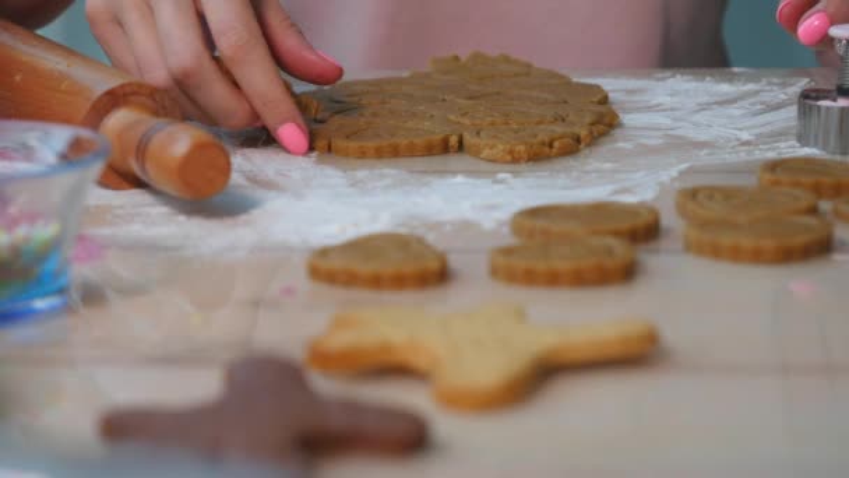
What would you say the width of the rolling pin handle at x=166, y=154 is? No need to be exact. Approximately 3 cm.
